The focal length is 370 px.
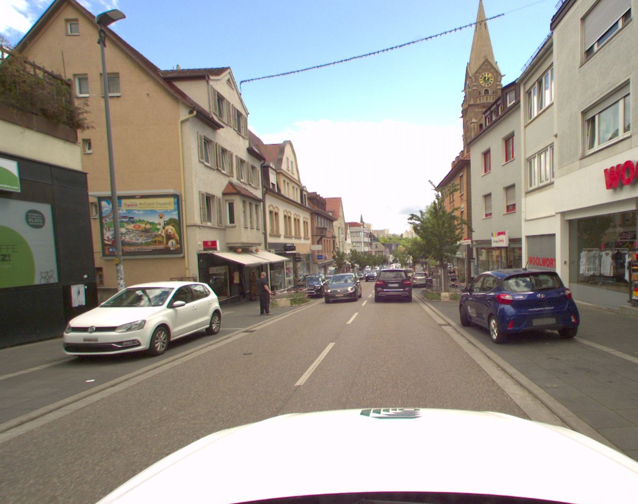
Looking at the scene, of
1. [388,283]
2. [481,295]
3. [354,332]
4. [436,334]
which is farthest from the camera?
[388,283]

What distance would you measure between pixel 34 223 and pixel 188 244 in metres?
7.92

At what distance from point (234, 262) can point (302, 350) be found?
1272 centimetres

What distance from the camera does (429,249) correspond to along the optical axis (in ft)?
63.6

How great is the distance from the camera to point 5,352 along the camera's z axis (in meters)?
9.04

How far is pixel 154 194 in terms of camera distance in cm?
1872

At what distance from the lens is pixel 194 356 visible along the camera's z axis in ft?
25.4

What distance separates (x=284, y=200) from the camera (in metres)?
33.5

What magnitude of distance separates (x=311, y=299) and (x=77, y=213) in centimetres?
1250

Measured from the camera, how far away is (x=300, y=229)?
129 ft

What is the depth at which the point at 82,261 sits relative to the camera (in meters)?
11.9

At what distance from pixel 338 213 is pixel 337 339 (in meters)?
71.3

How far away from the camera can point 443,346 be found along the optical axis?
22.2 feet

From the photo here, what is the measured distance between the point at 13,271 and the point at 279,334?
626cm

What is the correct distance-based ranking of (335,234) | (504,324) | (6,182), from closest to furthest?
(504,324)
(6,182)
(335,234)

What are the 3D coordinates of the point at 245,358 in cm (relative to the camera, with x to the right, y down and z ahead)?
(-130, 196, 706)

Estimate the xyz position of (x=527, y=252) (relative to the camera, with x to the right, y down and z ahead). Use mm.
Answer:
(10132, -18, 16277)

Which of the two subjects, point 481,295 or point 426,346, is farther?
point 481,295

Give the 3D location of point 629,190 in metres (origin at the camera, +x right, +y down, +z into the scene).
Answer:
(8.02, -1.61, 8.26)

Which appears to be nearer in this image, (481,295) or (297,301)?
(481,295)

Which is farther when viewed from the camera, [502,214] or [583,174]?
[502,214]

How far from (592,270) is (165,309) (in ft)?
42.0

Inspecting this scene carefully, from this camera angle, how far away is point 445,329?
351 inches
